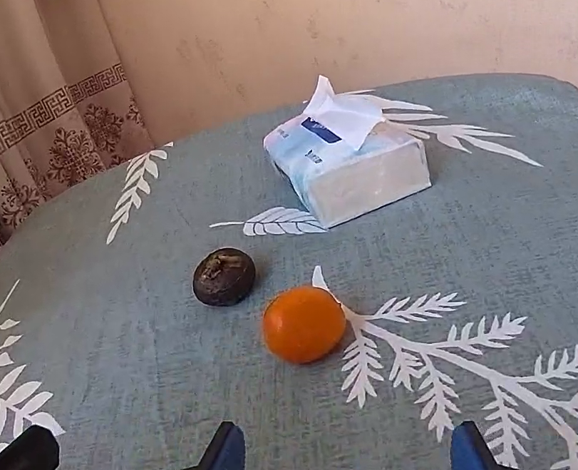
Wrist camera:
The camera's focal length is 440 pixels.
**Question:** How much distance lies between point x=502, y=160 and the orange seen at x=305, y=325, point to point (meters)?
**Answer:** approx 0.229 meters

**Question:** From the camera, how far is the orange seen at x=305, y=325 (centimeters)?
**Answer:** Roughly 21.2 centimeters.

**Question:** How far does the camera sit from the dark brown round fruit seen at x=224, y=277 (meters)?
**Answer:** Roughly 0.271 meters.

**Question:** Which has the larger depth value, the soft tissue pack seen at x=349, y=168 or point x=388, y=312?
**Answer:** My answer is the soft tissue pack seen at x=349, y=168.

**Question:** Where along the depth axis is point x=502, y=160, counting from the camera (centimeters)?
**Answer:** It's 32.8 centimeters away.

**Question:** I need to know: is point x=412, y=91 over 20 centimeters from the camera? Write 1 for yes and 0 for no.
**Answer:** 1

